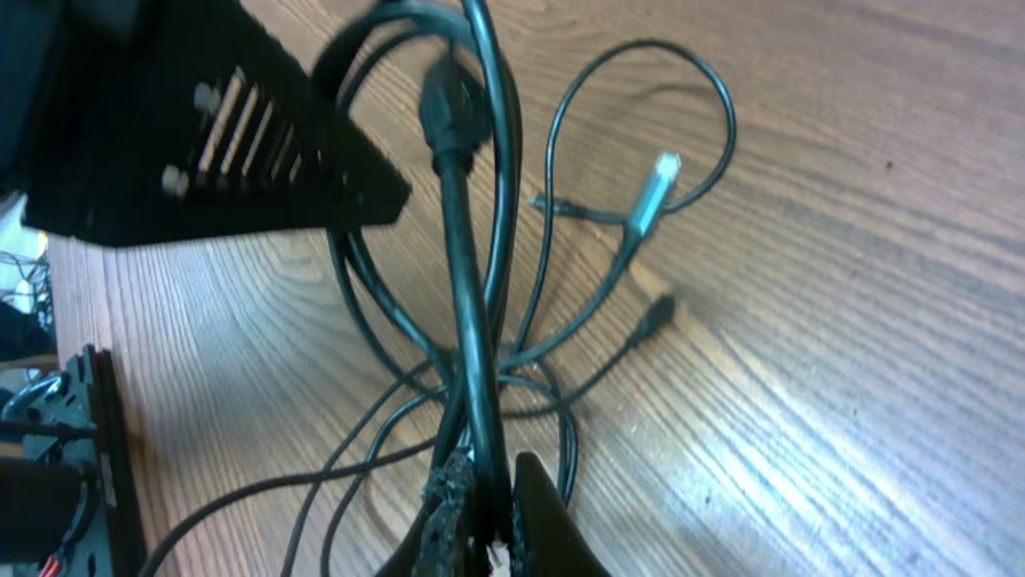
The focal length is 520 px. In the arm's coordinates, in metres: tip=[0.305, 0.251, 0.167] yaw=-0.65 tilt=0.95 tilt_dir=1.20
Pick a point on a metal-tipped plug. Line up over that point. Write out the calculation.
Metal-tipped plug: pixel (643, 221)
Spot straight below the gripper: (644, 521)
Gap right in the picture: about 0.016 m
Gap up in the picture: about 0.162 m
Picture right, in the arm's axes = (cos(yaw), sin(yaw)) = (cos(-0.65), sin(-0.65)) = (0.796, -0.605)
Picture up, in the arm's axes = (-sin(yaw), cos(yaw)) = (0.605, 0.796)
Move = gap right * picture right + gap up * picture up = 0.016 * (0.796, -0.605) + 0.162 * (0.605, 0.796) = (0.111, 0.119) m
Target = tip + move = (0.305, 0.251) + (0.111, 0.119) = (0.416, 0.370) m
Length of the move = sqrt(0.111^2 + 0.119^2) = 0.163 m
Already lined up (within 0.02 m)? 0.163 >= 0.02, so no
